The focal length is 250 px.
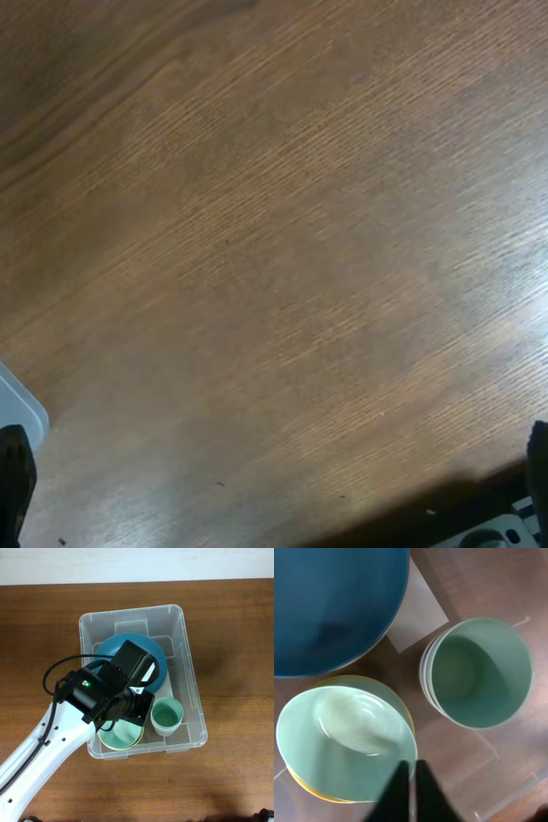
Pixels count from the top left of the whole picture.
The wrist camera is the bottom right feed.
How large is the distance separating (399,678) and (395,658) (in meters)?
0.02

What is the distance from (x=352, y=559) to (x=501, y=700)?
0.663 feet

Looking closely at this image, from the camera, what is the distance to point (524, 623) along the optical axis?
1.021 feet

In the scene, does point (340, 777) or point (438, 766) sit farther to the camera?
point (438, 766)

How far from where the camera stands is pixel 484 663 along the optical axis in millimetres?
243

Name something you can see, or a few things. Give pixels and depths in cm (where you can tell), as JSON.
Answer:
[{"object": "white label", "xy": [418, 613], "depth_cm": 28.9}, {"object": "blue bowl", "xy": [284, 601], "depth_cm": 25.0}, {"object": "yellow bowl", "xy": [317, 793]}]

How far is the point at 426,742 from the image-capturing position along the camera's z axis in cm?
30.6

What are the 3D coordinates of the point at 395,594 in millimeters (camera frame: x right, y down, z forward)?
(-14, -83, 225)

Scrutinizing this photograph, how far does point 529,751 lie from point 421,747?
0.15 m

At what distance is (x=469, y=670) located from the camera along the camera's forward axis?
0.907 feet

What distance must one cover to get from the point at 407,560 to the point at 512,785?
0.986 ft

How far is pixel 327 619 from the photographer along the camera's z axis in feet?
0.85

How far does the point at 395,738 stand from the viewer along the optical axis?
0.818 feet

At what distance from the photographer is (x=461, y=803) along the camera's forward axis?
1.045 feet

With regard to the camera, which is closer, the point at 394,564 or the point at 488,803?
the point at 394,564

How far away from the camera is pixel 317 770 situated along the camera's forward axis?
23.8 cm

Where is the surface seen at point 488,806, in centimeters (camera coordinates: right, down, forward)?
(10.4, 16.2, 32.4)

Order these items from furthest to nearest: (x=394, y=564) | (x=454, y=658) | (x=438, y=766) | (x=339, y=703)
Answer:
(x=438, y=766) → (x=454, y=658) → (x=339, y=703) → (x=394, y=564)
